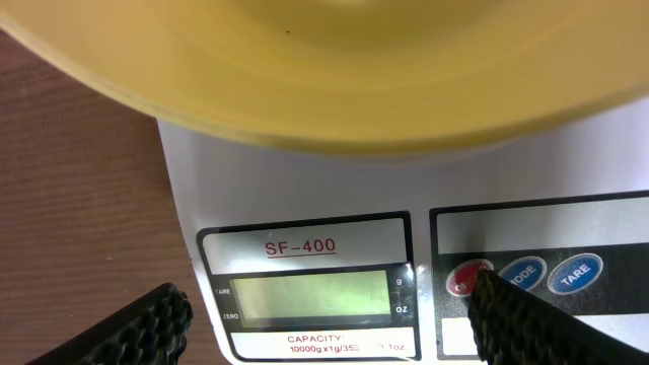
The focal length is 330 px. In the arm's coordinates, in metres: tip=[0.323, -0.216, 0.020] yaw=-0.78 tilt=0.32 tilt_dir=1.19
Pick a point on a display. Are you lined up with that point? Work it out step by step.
Display: at (308, 297)
Going straight down, the gripper lands at: (328, 282)
Error right in the image ≈ -0.006 m
Error up in the image ≈ -0.006 m
Image right, in the arm's axes = (cos(yaw), sin(yaw)) = (cos(-0.78), sin(-0.78)) = (0.711, -0.703)
Image up, in the arm's axes = (-sin(yaw), cos(yaw)) = (0.703, 0.711)
Move = error right × image right + error up × image up = -0.006 × (0.711, -0.703) + (-0.006) × (0.703, 0.711) = (-0.008, 0.000) m
Target = tip + move = (0.323, -0.216) + (-0.008, 0.000) = (0.315, -0.216) m
Distance to move = √((-0.008)² + 0.000²) = 0.008 m
Lined up (within 0.02 m)? 0.008 < 0.02, so yes
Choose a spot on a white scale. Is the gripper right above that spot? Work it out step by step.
White scale: at (303, 183)
Going straight down, the gripper lands at: (328, 282)
Error right in the image ≈ -0.007 m
Error up in the image ≈ 0.034 m
Image right, in the arm's axes = (cos(yaw), sin(yaw)) = (cos(-0.78), sin(-0.78)) = (0.711, -0.703)
Image up, in the arm's axes = (-sin(yaw), cos(yaw)) = (0.703, 0.711)
Move = error right × image right + error up × image up = -0.007 × (0.711, -0.703) + 0.034 × (0.703, 0.711) = (0.019, 0.029) m
Target = tip + move = (0.323, -0.216) + (0.019, 0.029) = (0.342, -0.187) m
Distance to move = √(0.019² + 0.029²) = 0.035 m
Lined up (within 0.02 m)? 0.035 ≥ 0.02, so no
